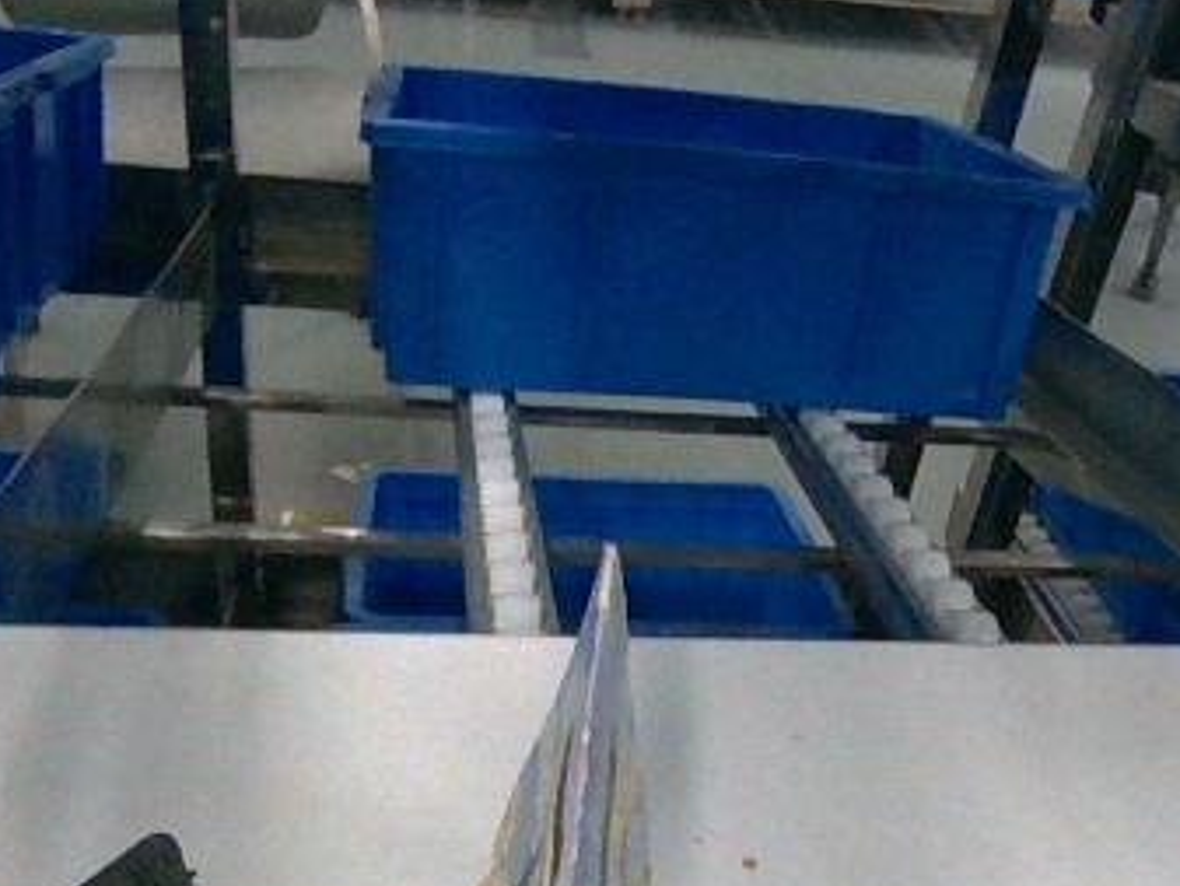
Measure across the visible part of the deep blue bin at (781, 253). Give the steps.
Real size: about 43.4 cm
Endpoints: (371, 221), (1038, 273)
Size in pixels = sqrt((1038 - 371)^2 + (273 - 221)^2) = 669 px
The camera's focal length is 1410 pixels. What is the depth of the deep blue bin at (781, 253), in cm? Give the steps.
Distance from the camera = focal length * real size / size in pixels = 1410 * 43.4 / 669 = 91.5 cm
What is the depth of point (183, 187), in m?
1.079
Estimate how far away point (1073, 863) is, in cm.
47.0
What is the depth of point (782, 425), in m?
0.978
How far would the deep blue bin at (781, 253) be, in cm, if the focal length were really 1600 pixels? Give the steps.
Distance from the camera = focal length * real size / size in pixels = 1600 * 43.4 / 669 = 103.8 cm
